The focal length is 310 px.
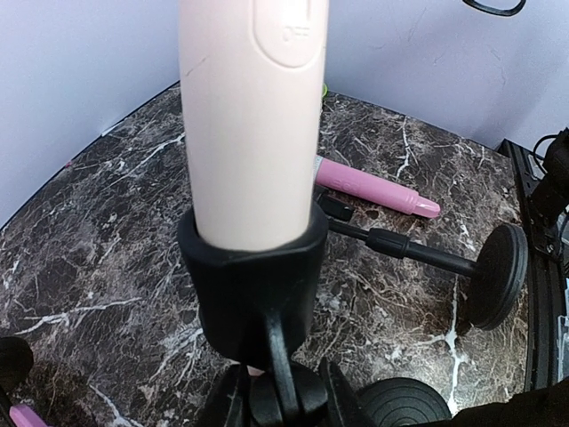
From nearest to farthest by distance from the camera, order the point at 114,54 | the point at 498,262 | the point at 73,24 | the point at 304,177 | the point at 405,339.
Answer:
the point at 304,177
the point at 498,262
the point at 405,339
the point at 73,24
the point at 114,54

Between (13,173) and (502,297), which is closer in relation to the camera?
(502,297)

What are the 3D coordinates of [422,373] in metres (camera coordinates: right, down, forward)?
(0.140, 0.152, 0.243)

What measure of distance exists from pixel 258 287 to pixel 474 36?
2.058 ft

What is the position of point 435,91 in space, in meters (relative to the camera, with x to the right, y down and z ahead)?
(0.329, -0.257, 0.541)

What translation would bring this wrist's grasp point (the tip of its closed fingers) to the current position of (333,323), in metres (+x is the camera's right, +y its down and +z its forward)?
(0.052, 0.051, 0.187)

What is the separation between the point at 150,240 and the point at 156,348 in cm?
12.9

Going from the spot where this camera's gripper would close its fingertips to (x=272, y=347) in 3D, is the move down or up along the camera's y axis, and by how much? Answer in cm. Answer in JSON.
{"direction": "up", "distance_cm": 1.9}

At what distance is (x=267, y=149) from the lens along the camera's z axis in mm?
61

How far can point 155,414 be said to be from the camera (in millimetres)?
213

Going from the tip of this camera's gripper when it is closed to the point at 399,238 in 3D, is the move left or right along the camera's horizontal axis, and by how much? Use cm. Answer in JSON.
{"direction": "right", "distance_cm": 11.6}

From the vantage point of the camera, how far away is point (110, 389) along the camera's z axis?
0.22 metres

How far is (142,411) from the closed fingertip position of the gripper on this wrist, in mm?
210

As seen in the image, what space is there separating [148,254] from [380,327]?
0.857ft

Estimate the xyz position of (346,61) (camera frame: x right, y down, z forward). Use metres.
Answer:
(0.149, -0.328, 0.588)

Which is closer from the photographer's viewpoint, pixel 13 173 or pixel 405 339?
pixel 405 339

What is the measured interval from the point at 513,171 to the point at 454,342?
38.9cm

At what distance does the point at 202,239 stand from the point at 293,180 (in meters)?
0.03

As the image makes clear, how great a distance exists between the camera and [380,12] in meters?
0.48

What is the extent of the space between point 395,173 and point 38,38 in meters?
0.58

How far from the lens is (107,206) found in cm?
36.4

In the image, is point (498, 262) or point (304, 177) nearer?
point (304, 177)

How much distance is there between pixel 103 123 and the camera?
49.3 centimetres

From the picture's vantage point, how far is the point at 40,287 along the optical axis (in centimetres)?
28.0

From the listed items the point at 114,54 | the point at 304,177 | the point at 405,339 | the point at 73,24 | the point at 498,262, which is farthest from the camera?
the point at 114,54

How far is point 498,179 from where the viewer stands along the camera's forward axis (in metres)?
0.43

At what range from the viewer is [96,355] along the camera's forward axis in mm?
241
